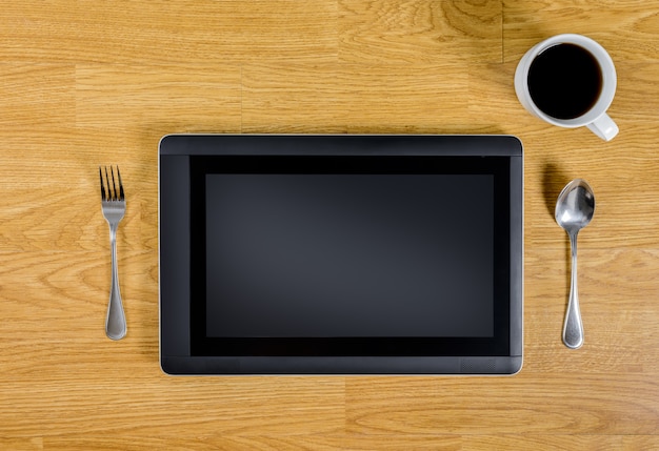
How long is it, the spoon at (574,223)? Roughly is fine. It's about 179 millimeters long.
What's the as-the-crow-flies distance from the spoon at (574,223) to the black tablet at (339,254)? Roughly is fine. 252 millimeters
What's the minimum gripper opening that fits around the coffee cup? Roughly is fine. Close to 94 millimeters.
The black tablet at (339,254) is bigger or the fork at (113,219) is bigger? The black tablet is larger.
Depth of the spoon at (574,223) from the viewer? Roughly is fine. It's about 768 millimeters away.
